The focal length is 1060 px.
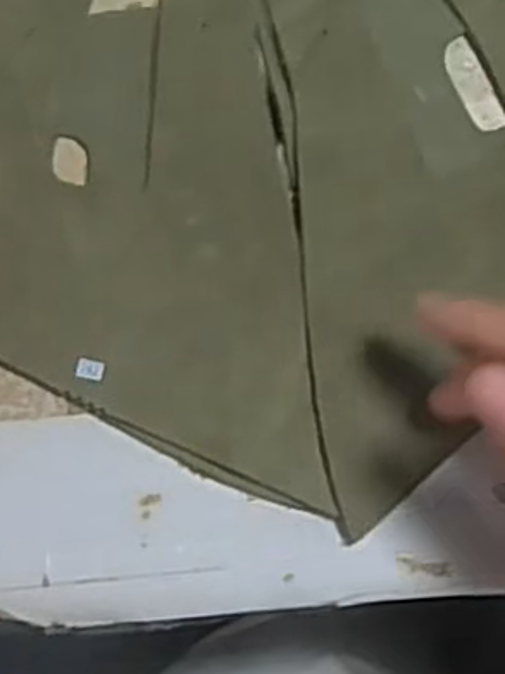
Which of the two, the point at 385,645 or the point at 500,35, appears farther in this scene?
the point at 385,645

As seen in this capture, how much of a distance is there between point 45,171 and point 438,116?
0.403ft

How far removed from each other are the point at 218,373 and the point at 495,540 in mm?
94

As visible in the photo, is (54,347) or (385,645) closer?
(54,347)

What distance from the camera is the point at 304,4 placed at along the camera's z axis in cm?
32.5

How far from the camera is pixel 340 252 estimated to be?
316mm

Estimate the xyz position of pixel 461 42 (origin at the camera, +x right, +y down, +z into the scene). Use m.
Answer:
(0.067, -0.094, 0.329)

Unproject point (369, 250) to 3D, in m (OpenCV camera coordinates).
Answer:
(0.035, -0.026, 0.316)

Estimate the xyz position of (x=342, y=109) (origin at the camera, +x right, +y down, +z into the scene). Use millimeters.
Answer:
(28, -70, 321)

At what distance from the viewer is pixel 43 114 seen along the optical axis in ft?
1.062

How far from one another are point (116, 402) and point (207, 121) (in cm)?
8.9

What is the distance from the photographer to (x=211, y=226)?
1.041 ft

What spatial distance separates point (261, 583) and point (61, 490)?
64 mm

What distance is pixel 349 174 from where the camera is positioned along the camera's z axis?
0.318 meters

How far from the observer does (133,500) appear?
31.6 centimetres

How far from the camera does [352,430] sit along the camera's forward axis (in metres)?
0.312

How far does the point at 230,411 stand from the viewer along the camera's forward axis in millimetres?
315

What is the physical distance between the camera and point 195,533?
12.38 inches

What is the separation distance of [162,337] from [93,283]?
0.026 metres

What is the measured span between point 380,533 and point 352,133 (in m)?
0.119
